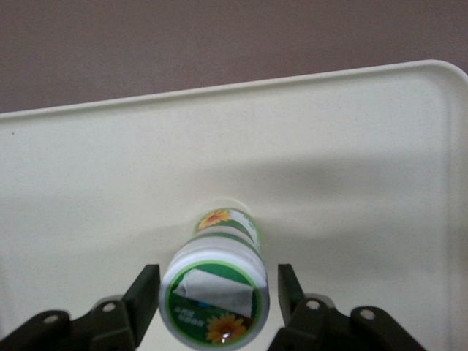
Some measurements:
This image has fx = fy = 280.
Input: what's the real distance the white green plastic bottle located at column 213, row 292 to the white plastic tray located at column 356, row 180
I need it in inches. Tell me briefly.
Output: Just about 5.3 inches.
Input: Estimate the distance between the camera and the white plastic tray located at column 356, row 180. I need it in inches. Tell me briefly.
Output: Close to 8.1 inches.
